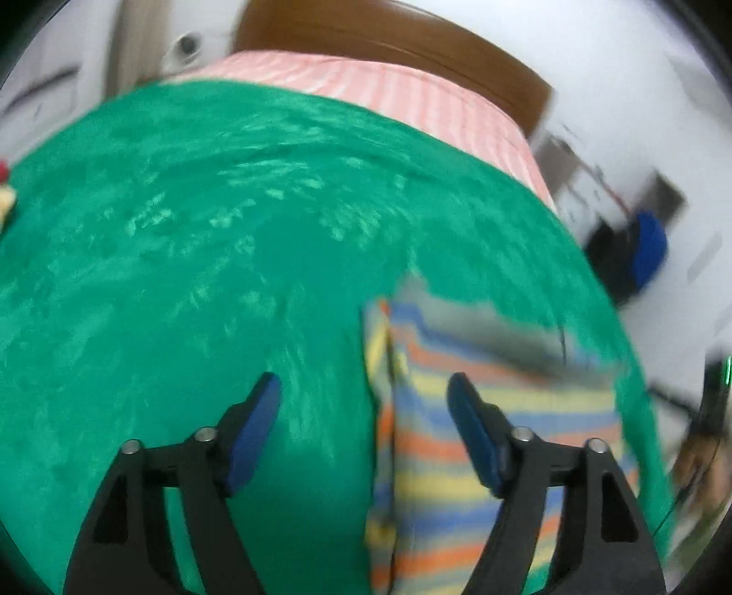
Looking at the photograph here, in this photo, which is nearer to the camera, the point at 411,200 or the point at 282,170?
the point at 282,170

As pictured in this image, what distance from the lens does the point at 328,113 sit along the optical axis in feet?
1.544

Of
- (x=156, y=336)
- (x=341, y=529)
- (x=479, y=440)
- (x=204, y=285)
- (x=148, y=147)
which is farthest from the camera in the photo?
(x=148, y=147)

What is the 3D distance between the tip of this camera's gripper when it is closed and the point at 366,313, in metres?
0.083

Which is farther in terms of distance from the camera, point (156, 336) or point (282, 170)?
point (282, 170)

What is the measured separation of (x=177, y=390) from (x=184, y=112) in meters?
0.486

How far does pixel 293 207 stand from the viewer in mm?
259

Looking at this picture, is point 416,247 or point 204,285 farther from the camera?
point 416,247

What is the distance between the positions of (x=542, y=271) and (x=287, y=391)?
418 mm

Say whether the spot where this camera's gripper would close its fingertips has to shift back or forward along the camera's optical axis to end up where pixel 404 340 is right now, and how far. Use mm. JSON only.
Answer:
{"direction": "forward", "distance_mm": 74}

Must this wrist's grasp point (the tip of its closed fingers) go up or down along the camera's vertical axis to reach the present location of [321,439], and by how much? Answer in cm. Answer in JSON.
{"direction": "down", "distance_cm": 4.3}

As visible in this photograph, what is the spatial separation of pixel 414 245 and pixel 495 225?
217 millimetres

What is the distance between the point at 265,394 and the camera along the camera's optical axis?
0.098 meters

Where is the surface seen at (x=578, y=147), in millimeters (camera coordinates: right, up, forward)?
(1454, 1046, 1254)

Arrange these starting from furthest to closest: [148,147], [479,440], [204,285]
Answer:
[148,147] → [204,285] → [479,440]

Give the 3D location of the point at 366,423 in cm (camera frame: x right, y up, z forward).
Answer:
(0.1, -7.4, 15.8)

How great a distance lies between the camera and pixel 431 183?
42.2cm

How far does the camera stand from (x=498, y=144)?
0.955 m

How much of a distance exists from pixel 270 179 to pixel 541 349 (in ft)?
1.150

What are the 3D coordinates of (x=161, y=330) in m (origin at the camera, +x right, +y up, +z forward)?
(-0.128, -0.018, 0.142)

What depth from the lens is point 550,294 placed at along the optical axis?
350 mm

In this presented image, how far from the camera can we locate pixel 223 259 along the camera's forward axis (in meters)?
0.191

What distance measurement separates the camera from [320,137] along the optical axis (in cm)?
38.2

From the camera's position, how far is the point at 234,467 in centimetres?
6.3

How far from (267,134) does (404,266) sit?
11.51 inches

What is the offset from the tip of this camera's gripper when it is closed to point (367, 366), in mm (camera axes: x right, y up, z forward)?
(2, -8, 51)

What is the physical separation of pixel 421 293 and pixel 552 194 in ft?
4.983
